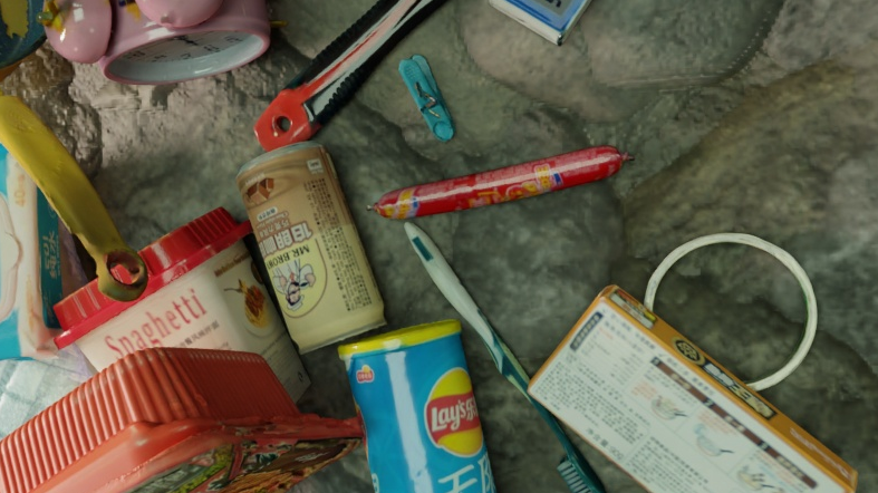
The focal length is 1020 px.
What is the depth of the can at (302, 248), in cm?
60.5
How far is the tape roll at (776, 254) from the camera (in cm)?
54.5
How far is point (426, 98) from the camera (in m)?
0.59
